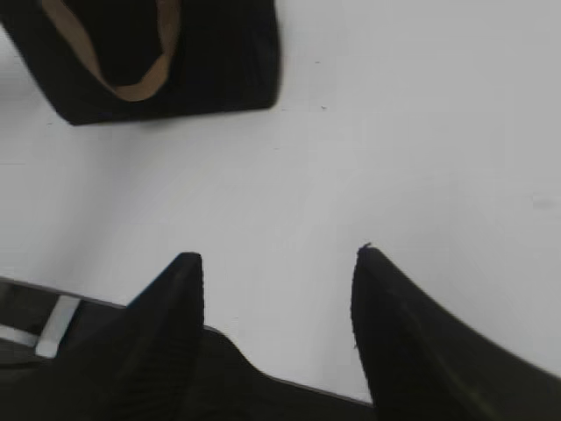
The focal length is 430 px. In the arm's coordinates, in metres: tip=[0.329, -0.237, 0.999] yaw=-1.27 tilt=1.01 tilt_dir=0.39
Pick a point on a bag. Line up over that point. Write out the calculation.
Bag: at (220, 53)
Where the gripper would land: (322, 404)
Offset right in the image ~ -0.071 m
Offset up in the image ~ 0.296 m
Image right, in the arm's axes = (cos(yaw), sin(yaw)) = (cos(-1.27), sin(-1.27)) = (0.296, -0.955)
Image up, in the arm's axes = (-sin(yaw), cos(yaw)) = (0.955, 0.296)
Move = offset right * image right + offset up * image up = -0.071 * (0.296, -0.955) + 0.296 * (0.955, 0.296) = (0.262, 0.155) m
New position = tip + move = (0.329, -0.237) + (0.262, 0.155) = (0.591, -0.082) m
Length of the move = sqrt(0.262**2 + 0.155**2) = 0.304 m
Lined up before moving (within 0.02 m)? 0.304 >= 0.02, so no
